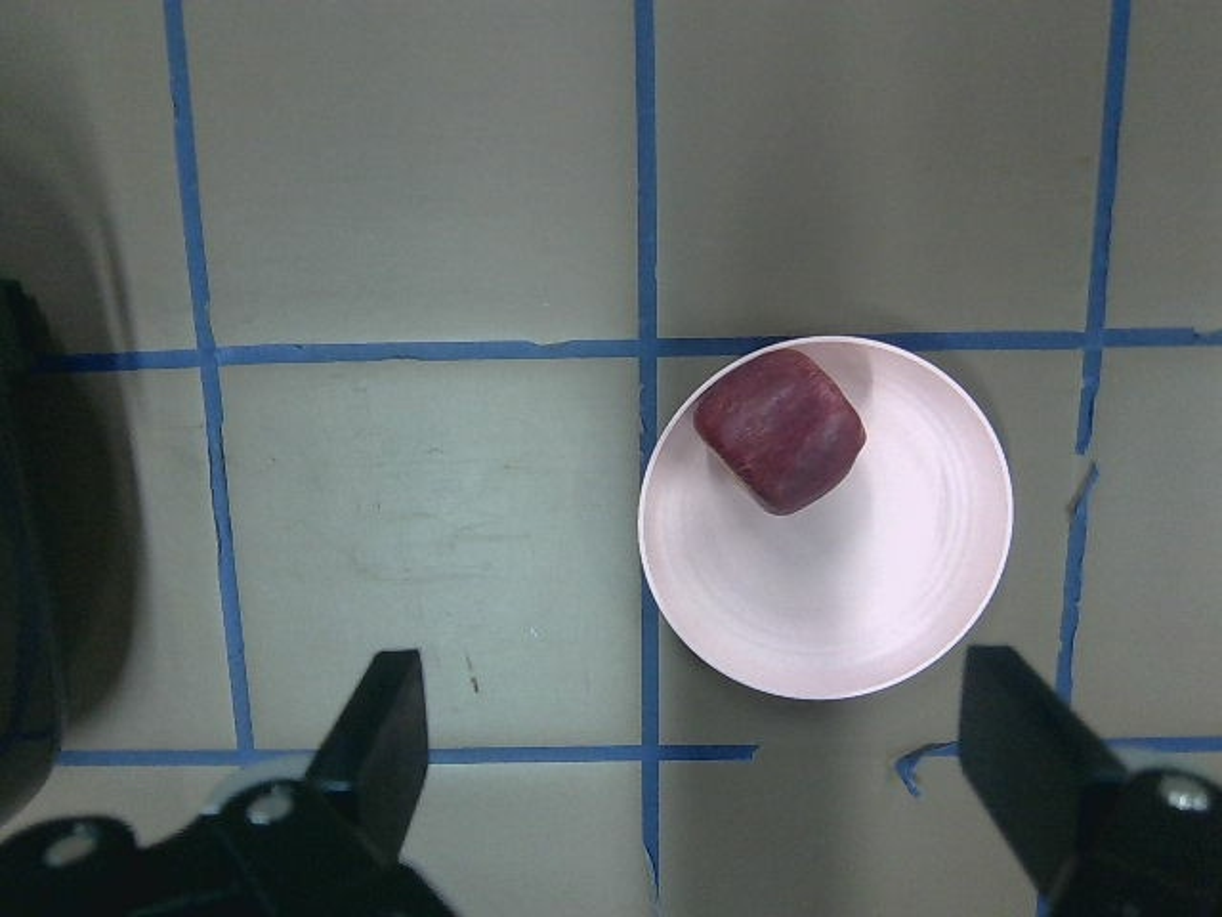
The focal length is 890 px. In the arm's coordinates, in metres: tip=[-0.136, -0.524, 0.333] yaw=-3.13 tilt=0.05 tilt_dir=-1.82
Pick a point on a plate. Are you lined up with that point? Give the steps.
Plate: pixel (833, 600)
Going straight down, the gripper lands at: (654, 428)
Error right in the image ≈ 0.099 m
Error up in the image ≈ -0.099 m
Image right, in the arm's axes = (cos(yaw), sin(yaw)) = (cos(-3.13), sin(-3.13)) = (-1.000, -0.012)
Image up, in the arm's axes = (-sin(yaw), cos(yaw)) = (0.012, -1.000)
Move = error right × image right + error up × image up = 0.099 × (-1.000, -0.012) + (-0.099) × (0.012, -1.000) = (-0.100, 0.098) m
New position = tip + move = (-0.136, -0.524) + (-0.100, 0.098) = (-0.236, -0.426) m
Distance to move = √((-0.100)² + 0.098²) = 0.140 m
Lined up (within 0.02 m)? 0.140 ≥ 0.02, so no
